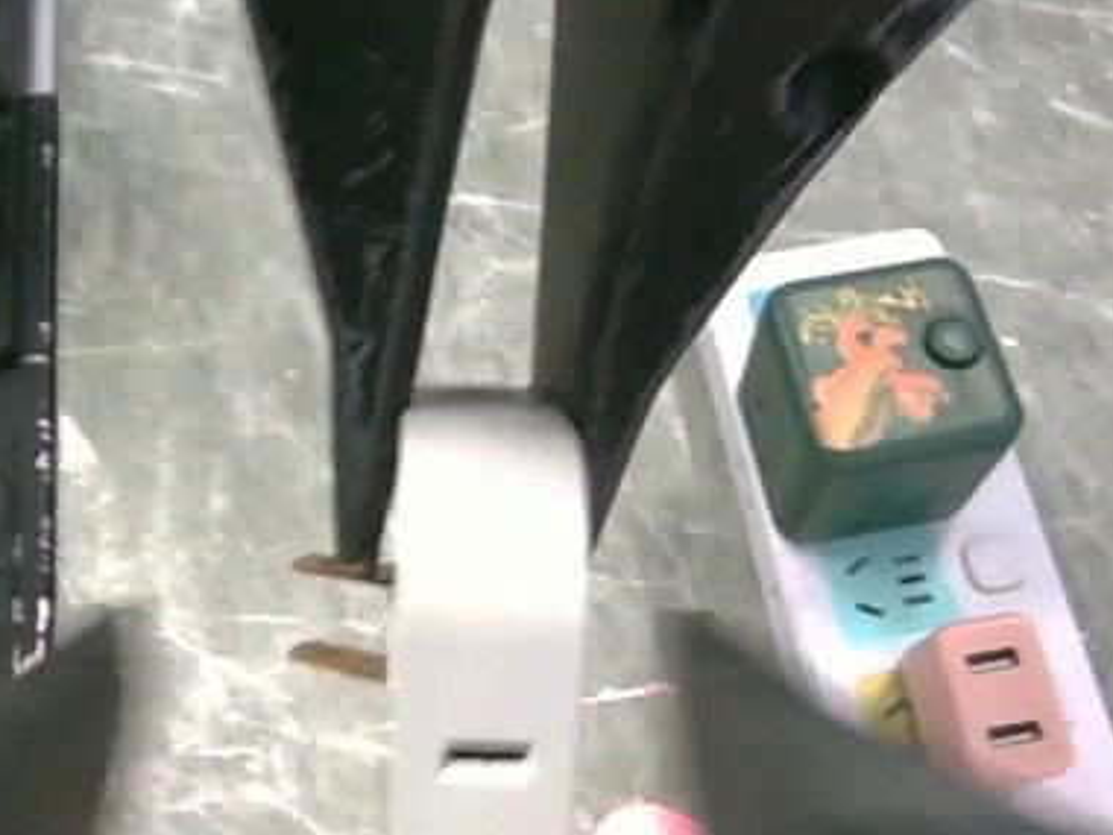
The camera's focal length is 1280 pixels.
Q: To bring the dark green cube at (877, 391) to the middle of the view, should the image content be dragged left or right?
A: left
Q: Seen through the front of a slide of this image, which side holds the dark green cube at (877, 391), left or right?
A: right
